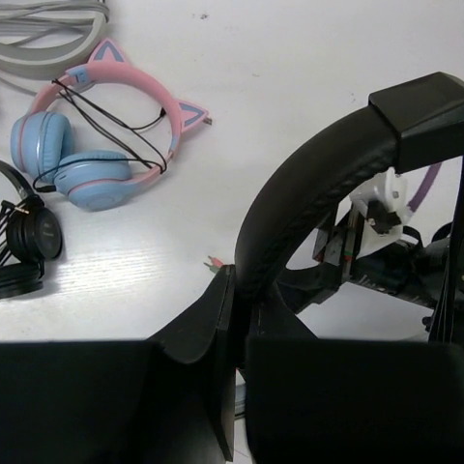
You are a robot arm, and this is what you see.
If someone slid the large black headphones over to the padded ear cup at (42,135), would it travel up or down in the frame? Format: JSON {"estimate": "up"}
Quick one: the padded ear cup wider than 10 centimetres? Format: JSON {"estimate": false}
